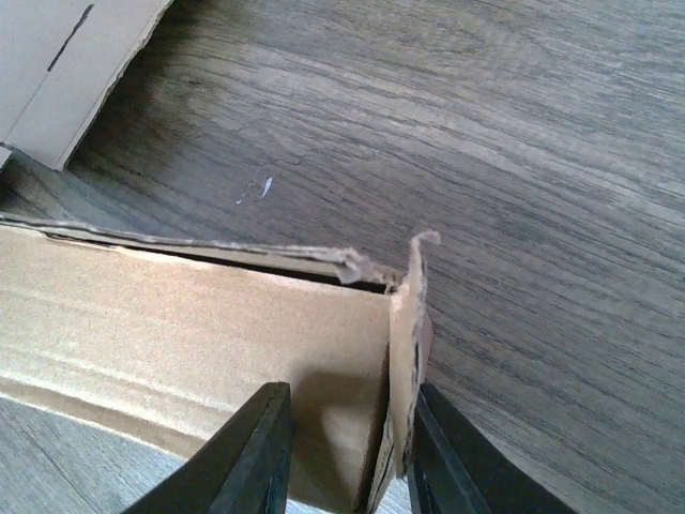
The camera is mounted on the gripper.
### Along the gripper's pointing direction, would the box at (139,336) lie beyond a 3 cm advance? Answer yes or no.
No

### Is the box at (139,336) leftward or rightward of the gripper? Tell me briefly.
To bring the tool in line with the box at (139,336), nudge it left.

